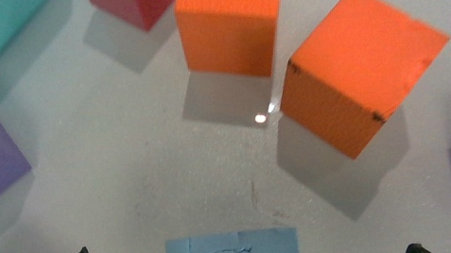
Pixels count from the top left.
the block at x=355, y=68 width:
6 cm
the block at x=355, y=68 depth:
19 cm
